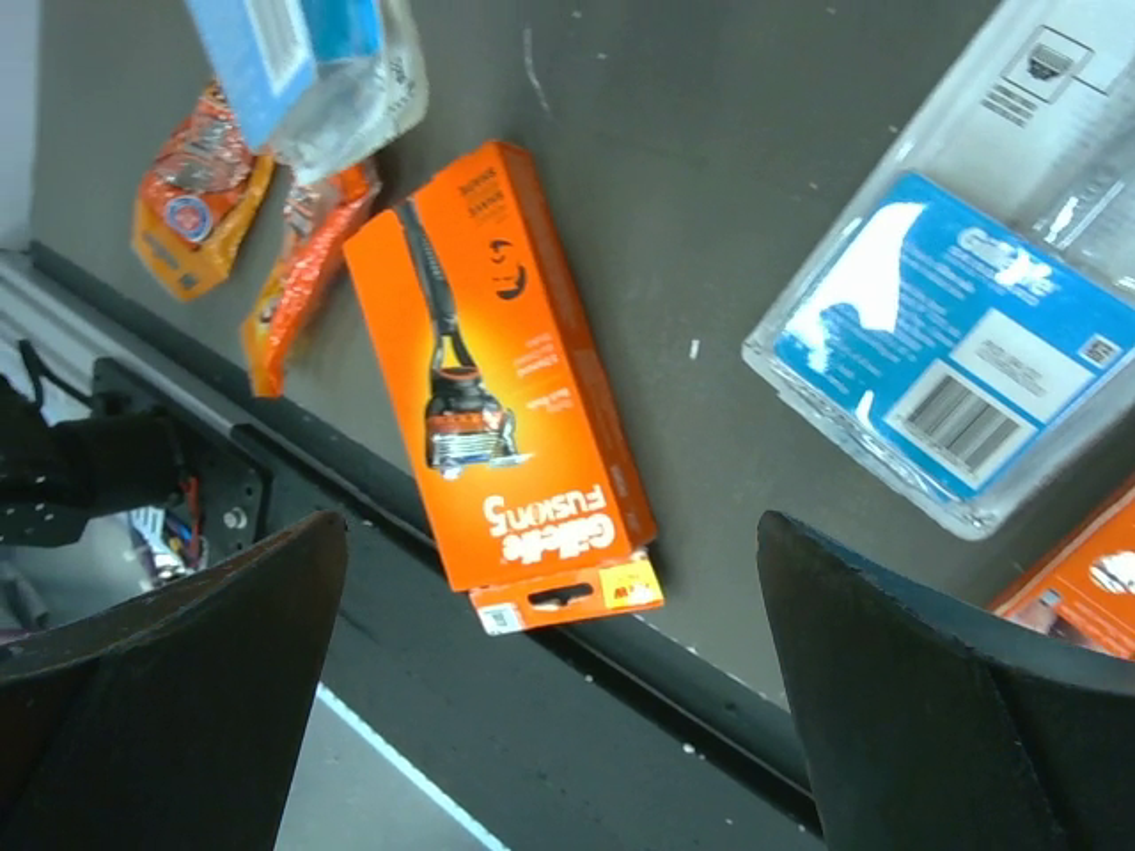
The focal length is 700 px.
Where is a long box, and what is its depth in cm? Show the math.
Pixel: (499, 392)
Edges: (430, 181), (574, 621)
Size in the image = √((574 - 430)² + (621 - 181)²) = 463 px
Real size ≈ 20.1 cm
Distance from the camera = focal length · real size / size in the image = 700 · 20.1 / 463 = 30.4 cm
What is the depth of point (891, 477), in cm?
23.6
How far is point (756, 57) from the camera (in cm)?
24.4
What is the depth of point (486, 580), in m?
0.315
